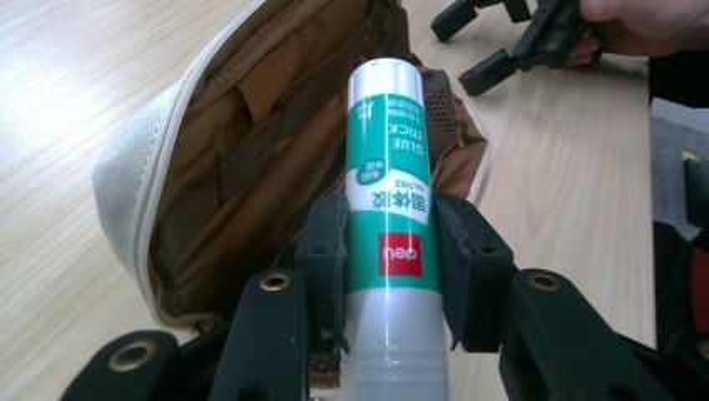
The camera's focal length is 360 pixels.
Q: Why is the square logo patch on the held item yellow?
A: It isn't yellow, the square logo patch is red.
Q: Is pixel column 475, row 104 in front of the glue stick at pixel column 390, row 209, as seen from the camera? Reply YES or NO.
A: NO
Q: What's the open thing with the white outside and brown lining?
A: It's an open pouch or small bag.
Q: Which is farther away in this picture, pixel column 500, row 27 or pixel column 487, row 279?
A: Pixel column 500, row 27
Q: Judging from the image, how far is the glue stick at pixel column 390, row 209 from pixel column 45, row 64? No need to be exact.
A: Approx. 33 cm
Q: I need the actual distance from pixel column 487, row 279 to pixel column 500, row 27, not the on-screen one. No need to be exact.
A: Approx. 38 cm
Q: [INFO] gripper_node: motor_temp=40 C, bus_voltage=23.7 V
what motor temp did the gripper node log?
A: It logged a motor temp of 40 C.
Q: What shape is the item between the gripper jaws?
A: It's a cylinder.
